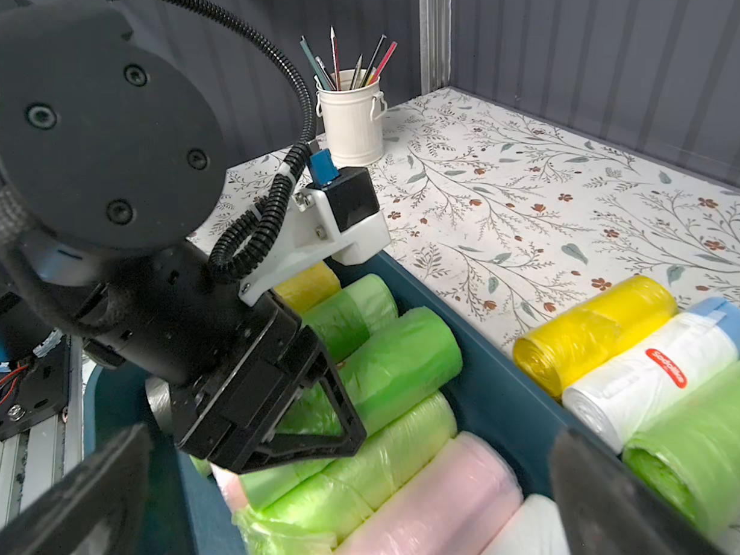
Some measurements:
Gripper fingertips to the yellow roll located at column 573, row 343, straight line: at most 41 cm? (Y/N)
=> Y
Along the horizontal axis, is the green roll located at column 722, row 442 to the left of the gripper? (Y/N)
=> N
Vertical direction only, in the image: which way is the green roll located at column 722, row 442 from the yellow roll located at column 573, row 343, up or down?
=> Down
